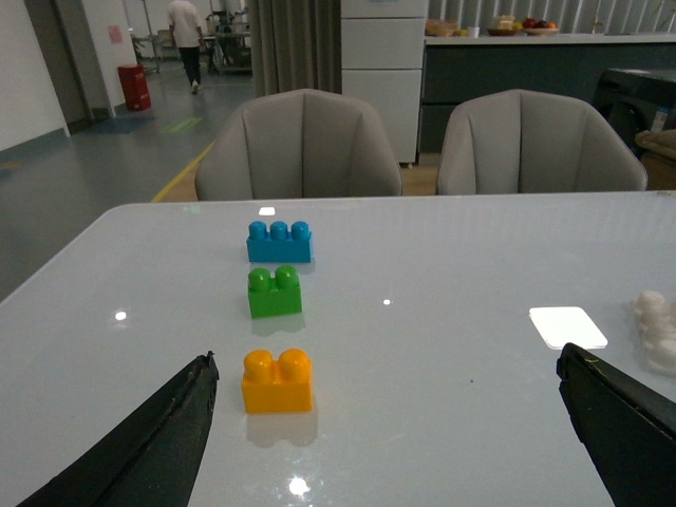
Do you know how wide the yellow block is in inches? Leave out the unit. 2.5
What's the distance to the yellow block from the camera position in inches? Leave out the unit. 14.9
